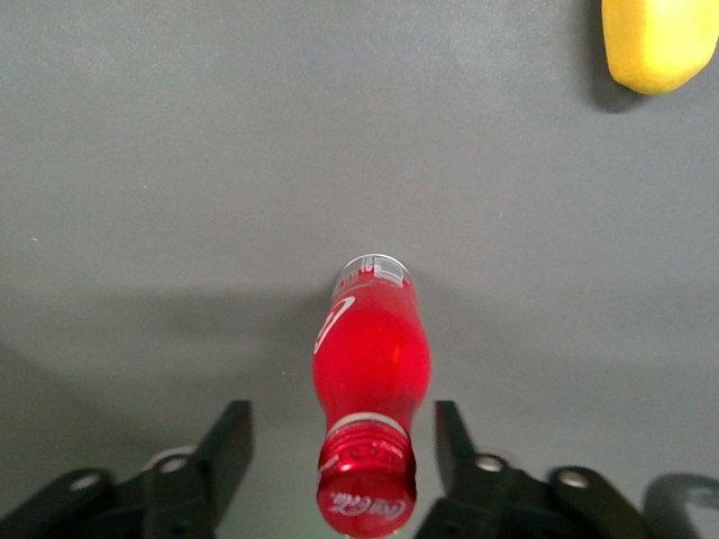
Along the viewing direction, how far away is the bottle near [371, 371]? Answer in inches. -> 6.4 inches
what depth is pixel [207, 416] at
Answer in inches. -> 12.3 inches
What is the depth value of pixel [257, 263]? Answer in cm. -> 28.3 centimetres
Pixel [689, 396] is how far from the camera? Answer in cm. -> 30.7 centimetres
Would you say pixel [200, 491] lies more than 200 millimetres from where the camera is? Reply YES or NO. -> NO
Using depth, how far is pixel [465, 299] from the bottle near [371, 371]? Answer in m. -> 0.143 metres
